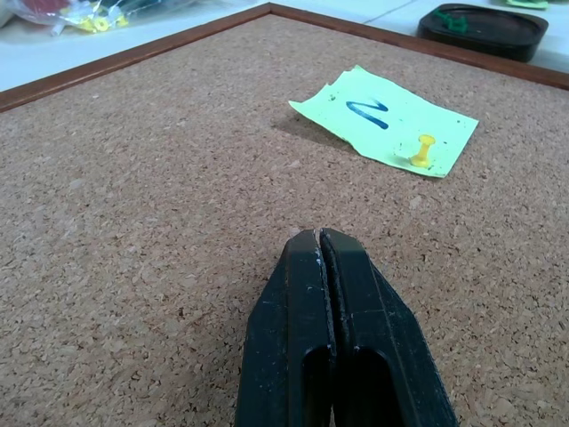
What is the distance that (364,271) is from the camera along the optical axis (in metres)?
0.073

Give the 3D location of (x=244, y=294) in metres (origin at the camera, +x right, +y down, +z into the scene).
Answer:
(-0.011, 0.024, 0.103)

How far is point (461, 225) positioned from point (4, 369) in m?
0.143

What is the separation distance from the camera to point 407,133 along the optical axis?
161mm

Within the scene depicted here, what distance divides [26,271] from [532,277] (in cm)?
15.8

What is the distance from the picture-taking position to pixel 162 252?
0.112 metres

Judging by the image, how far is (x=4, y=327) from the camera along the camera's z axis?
3.73 inches

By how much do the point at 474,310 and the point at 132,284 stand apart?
0.101 meters

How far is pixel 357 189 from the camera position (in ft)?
0.442

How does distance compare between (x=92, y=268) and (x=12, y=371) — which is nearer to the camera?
(x=12, y=371)

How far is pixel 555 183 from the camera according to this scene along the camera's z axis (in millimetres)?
138

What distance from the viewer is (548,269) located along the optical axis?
109mm

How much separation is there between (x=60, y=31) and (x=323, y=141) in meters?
0.252

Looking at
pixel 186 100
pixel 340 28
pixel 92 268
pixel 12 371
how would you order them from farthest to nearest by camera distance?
pixel 340 28 > pixel 186 100 > pixel 92 268 > pixel 12 371

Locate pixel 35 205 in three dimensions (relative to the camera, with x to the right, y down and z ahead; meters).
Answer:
(-0.091, -0.002, 0.126)

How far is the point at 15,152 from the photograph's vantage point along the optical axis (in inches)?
5.90

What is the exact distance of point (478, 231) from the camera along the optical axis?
0.120 metres

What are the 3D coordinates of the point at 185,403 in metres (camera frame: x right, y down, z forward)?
(-0.023, 0.046, 0.082)

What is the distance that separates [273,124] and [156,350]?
111 mm

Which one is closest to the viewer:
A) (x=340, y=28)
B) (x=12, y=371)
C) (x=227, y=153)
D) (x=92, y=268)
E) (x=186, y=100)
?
(x=12, y=371)

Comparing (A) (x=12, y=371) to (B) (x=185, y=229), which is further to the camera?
(B) (x=185, y=229)

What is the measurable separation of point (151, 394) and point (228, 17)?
287 millimetres

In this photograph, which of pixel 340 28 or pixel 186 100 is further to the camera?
pixel 340 28
